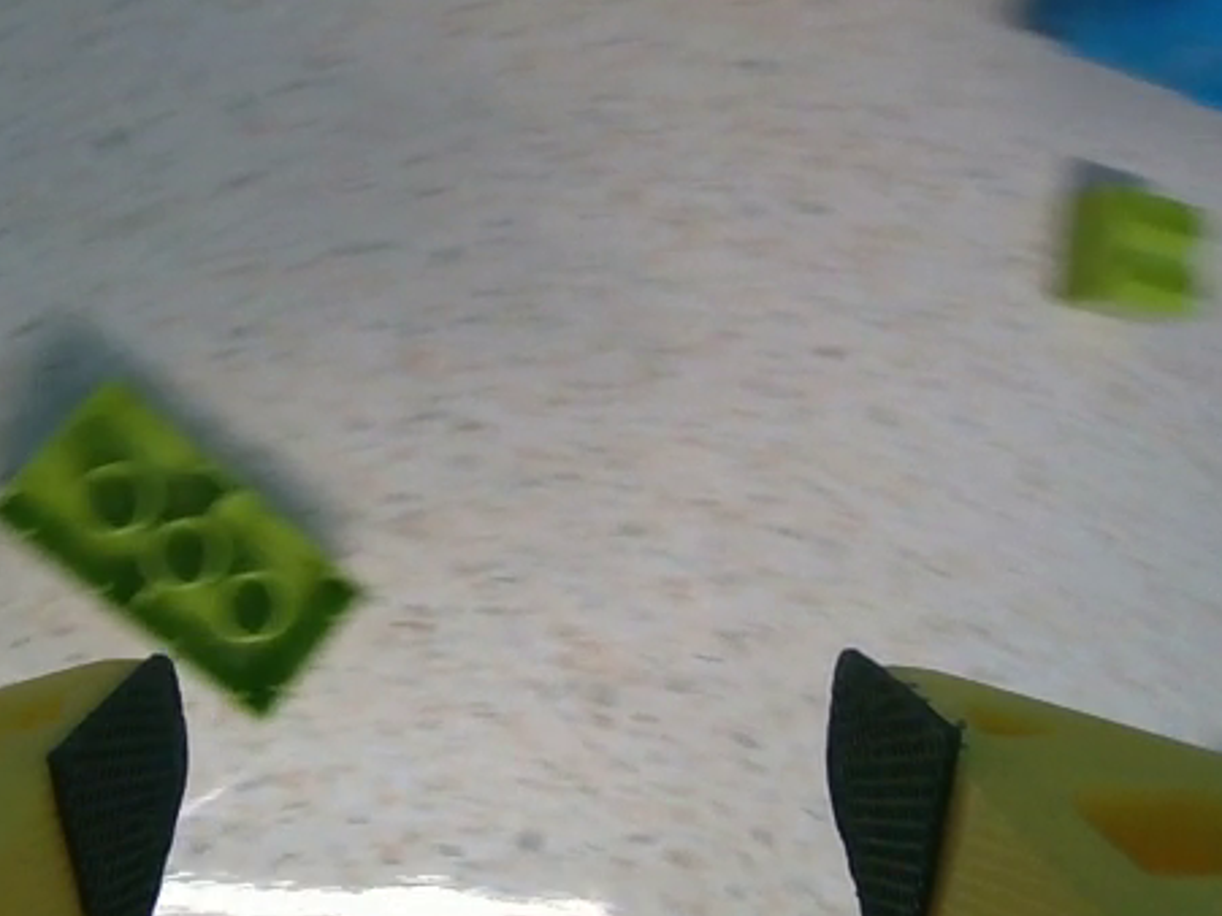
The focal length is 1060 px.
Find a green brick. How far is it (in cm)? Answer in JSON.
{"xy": [177, 543], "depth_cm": 19.1}
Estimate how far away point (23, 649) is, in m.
0.200
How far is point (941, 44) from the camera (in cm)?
28.5
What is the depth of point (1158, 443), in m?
0.308
